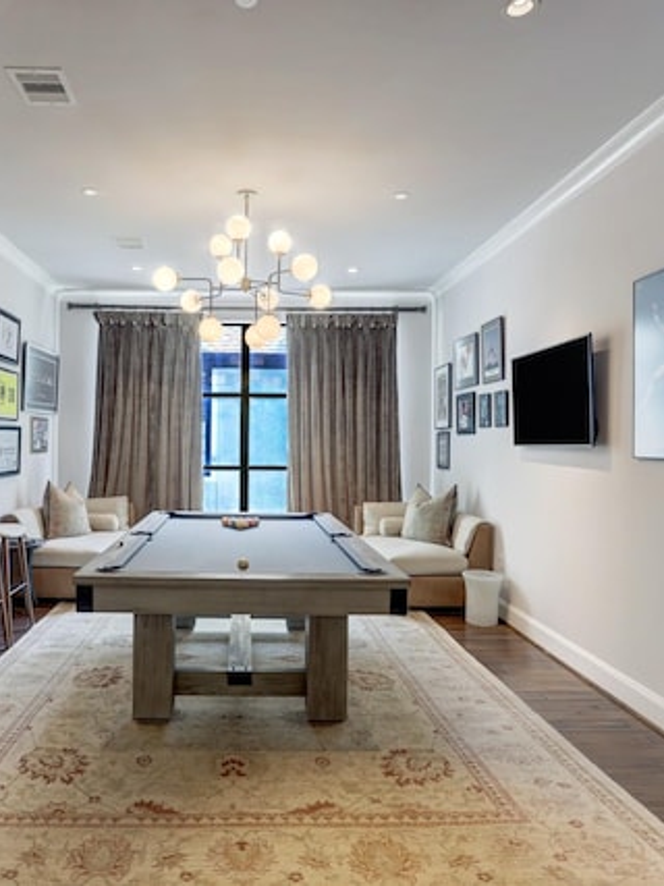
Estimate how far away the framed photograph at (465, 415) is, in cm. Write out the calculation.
Edge pixels: (465, 391), (466, 434)
True size: about 38.4 cm
Size in the image = sqrt((466 - 465)^2 + (434 - 391)^2) = 43 px
Focal length: about 670 px
Distance from the camera = focal length * true size / size in the image = 670 * 38.4 / 43 = 598.3 cm
